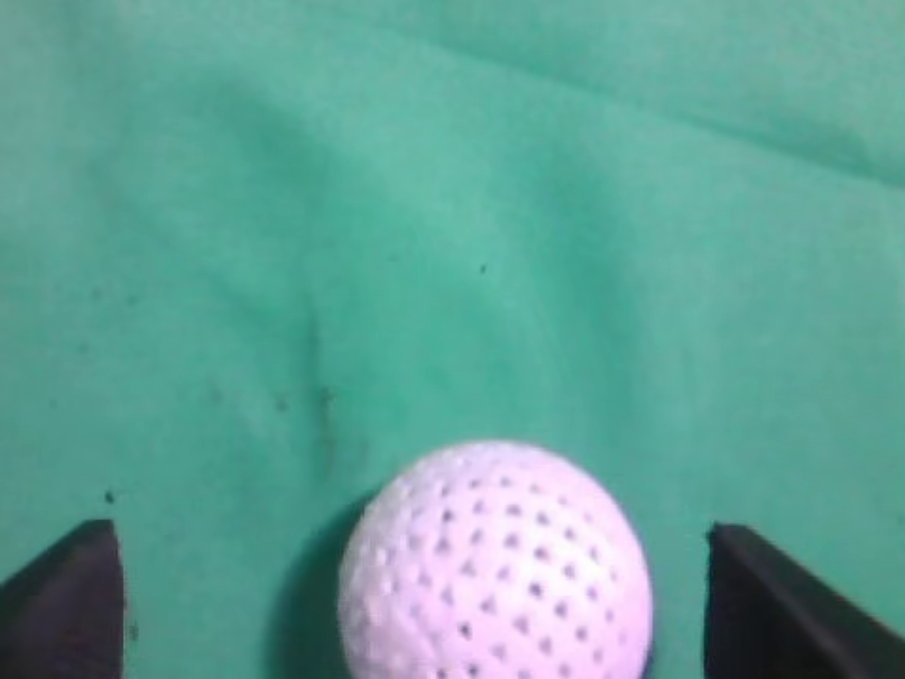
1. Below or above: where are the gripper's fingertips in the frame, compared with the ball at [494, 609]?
above
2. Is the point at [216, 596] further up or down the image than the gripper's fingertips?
down
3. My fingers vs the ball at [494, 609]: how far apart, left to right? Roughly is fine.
right by 0.01 meters
